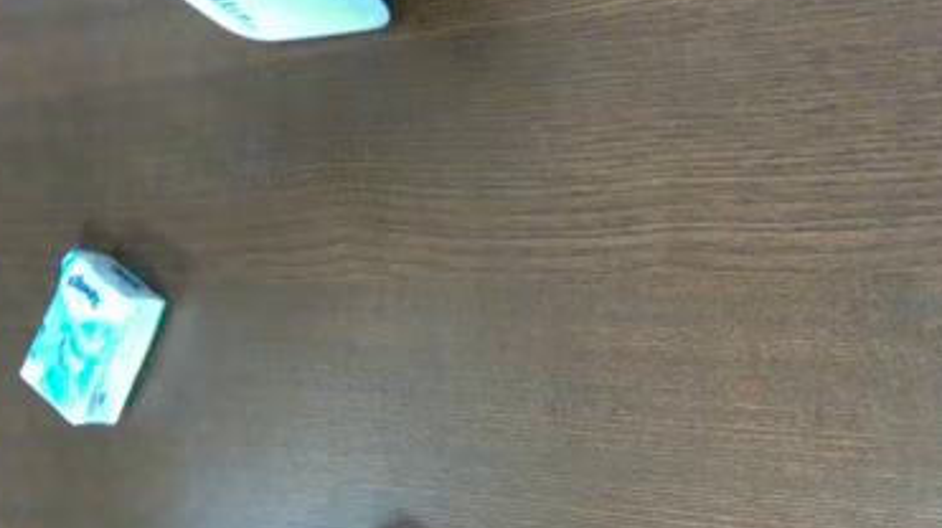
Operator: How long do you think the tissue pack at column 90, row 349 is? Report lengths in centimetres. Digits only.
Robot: 7.9
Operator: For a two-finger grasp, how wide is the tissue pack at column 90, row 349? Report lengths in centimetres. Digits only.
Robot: 5.4
